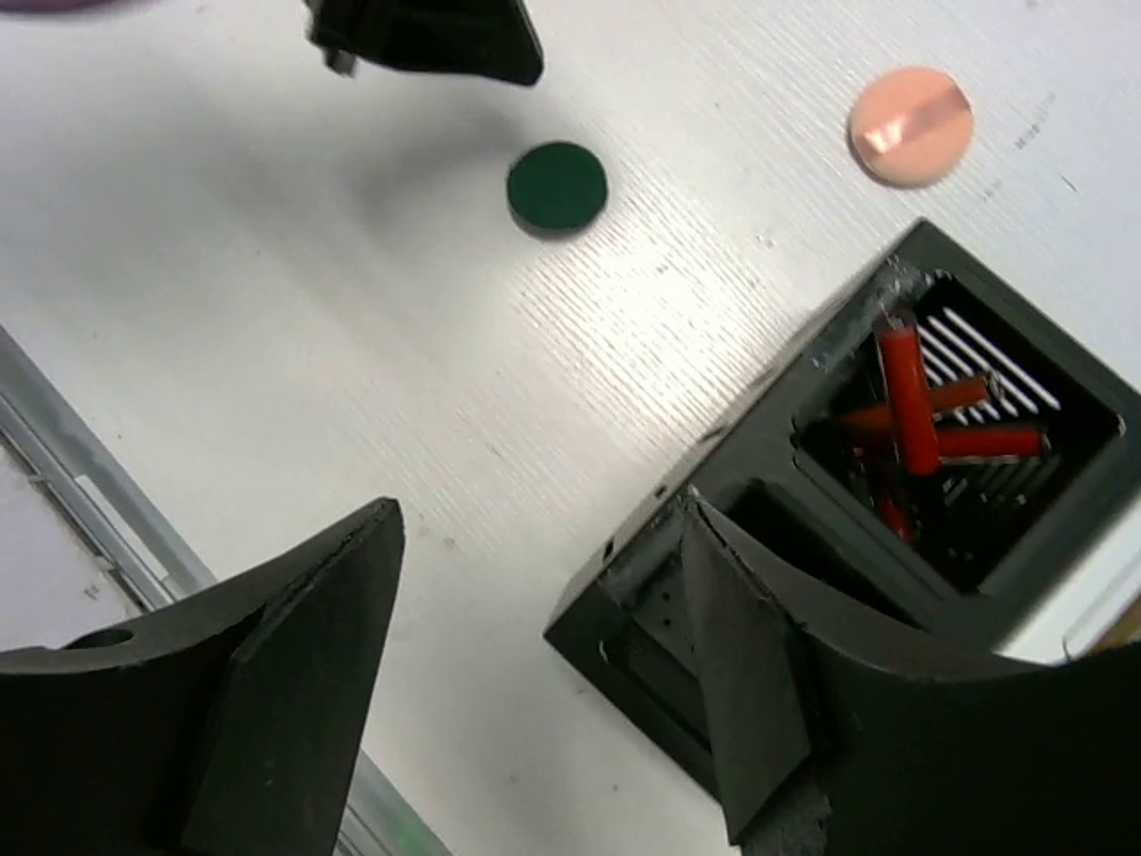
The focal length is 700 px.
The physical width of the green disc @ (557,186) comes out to 5 centimetres.
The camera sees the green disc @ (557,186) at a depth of 36 centimetres.
